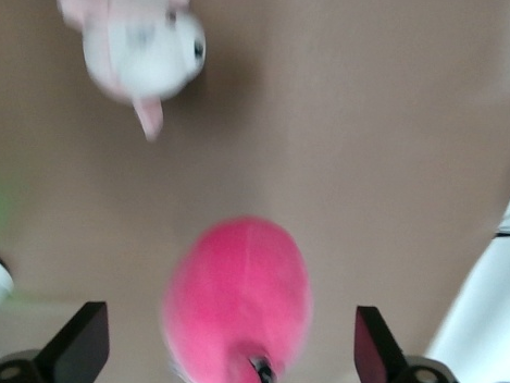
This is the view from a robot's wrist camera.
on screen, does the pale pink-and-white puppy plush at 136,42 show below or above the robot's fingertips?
above
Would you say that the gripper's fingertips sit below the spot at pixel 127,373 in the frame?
no
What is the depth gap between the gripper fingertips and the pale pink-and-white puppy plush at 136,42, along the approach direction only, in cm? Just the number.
25
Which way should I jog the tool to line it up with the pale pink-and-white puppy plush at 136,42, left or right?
left
